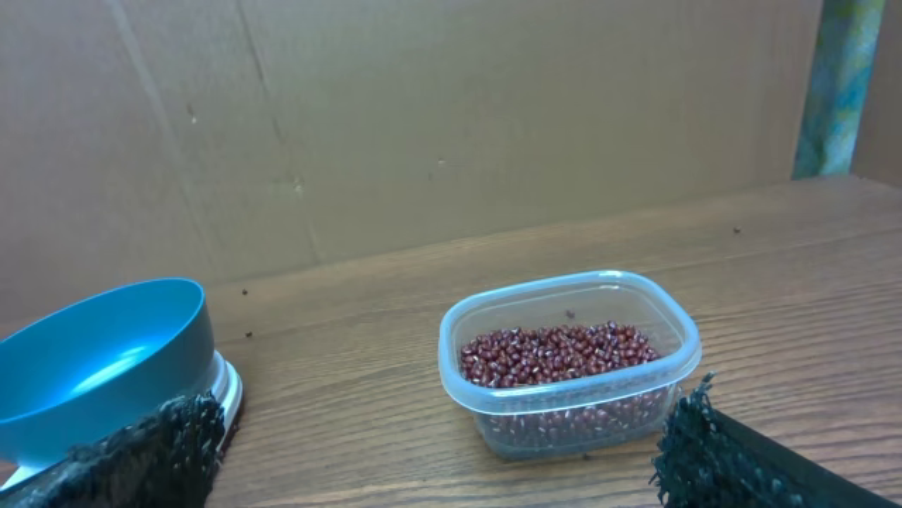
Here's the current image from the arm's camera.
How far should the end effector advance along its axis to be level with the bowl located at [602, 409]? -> About 13.0 centimeters.
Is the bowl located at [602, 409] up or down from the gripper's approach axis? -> The gripper should go down.
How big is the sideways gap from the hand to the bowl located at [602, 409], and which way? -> Should be 8.9 centimeters to the right.
